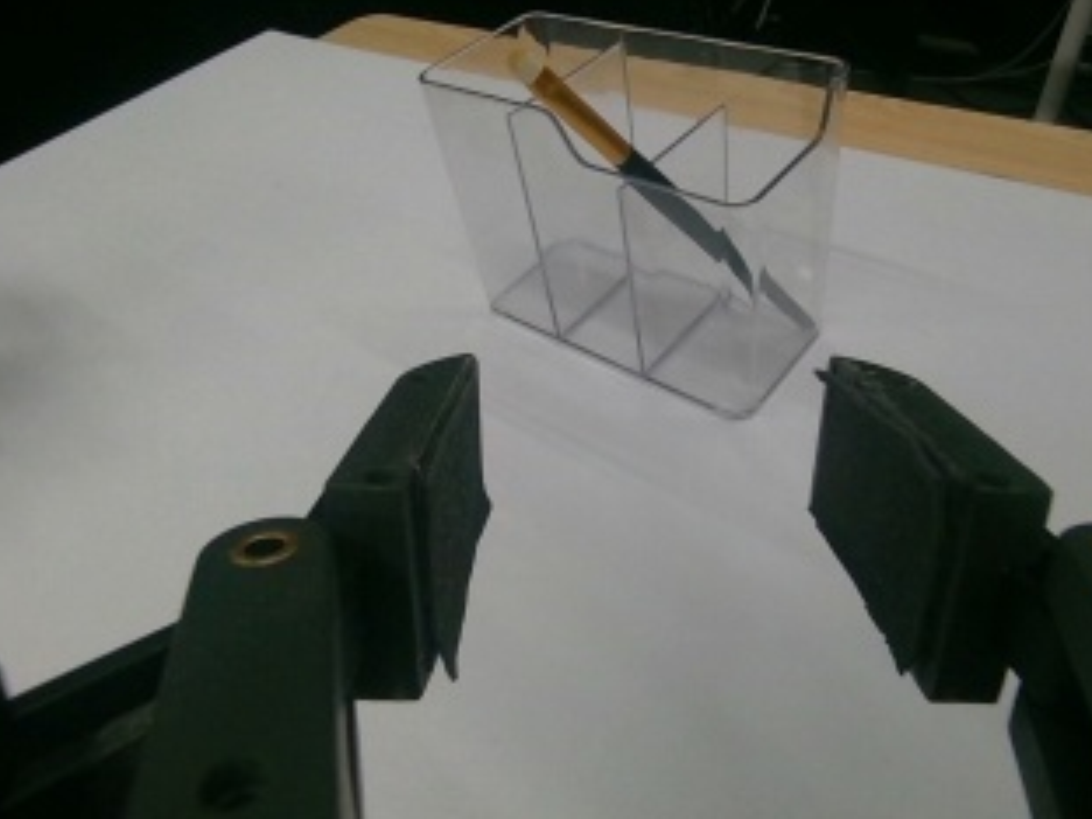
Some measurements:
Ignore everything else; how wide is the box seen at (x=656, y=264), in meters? I'd estimate 0.130 m.
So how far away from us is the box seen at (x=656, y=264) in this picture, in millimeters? Close to 235 mm.
